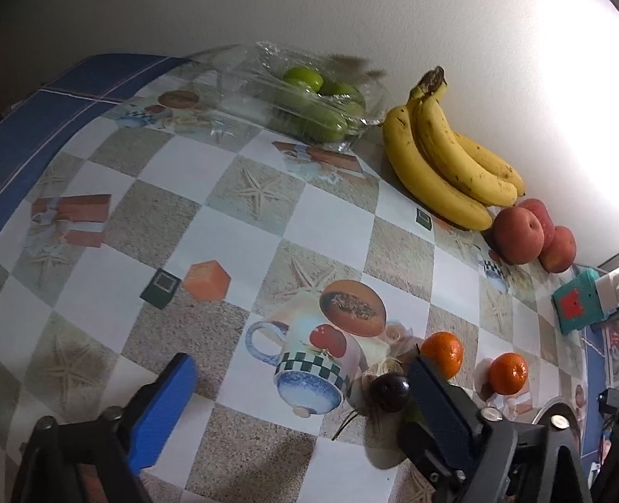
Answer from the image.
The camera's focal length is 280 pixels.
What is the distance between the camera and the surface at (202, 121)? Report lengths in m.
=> Roughly 0.250 metres from the viewpoint.
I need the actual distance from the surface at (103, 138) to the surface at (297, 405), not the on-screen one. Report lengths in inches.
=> I get 11.5 inches.
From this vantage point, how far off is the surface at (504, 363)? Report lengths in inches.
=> Approximately 7.2 inches.
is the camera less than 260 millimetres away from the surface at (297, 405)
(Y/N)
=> Y
